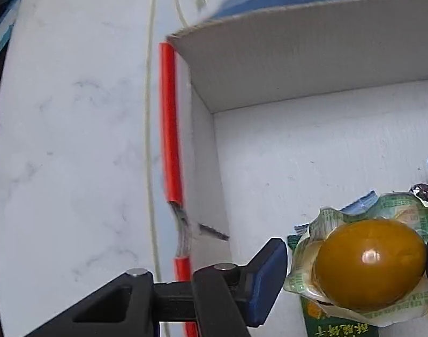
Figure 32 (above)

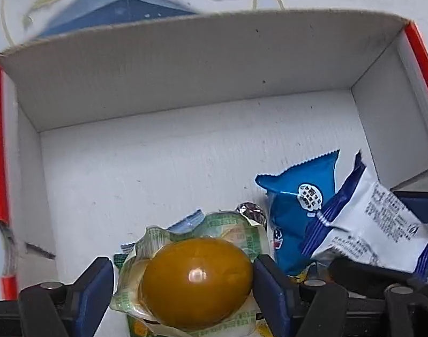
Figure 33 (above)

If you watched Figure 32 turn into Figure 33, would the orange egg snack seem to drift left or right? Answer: left
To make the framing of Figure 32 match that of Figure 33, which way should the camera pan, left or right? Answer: right
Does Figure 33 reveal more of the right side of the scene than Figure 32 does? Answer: yes
